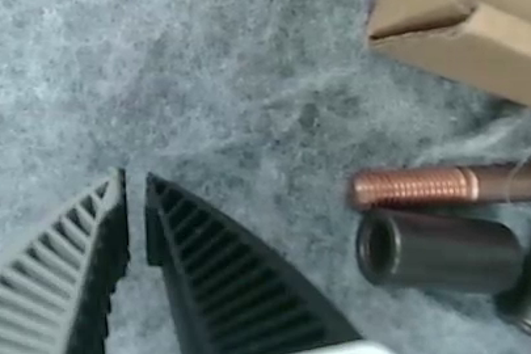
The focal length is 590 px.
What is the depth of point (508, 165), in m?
0.14
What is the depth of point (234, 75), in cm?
14.3
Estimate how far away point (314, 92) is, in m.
0.14
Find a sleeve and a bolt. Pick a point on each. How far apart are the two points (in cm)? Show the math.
Sleeve: pixel (438, 253), depth ≈ 13.4 cm
Bolt: pixel (471, 185), depth ≈ 14.3 cm
Gap across the image ≈ 1.8 cm
Depth gap = 14.3 − 13.4 = 0.9 cm
Total distance = √(gap across the image² + depth gap²) = √(1.8² + 0.9²) = 2.0 cm
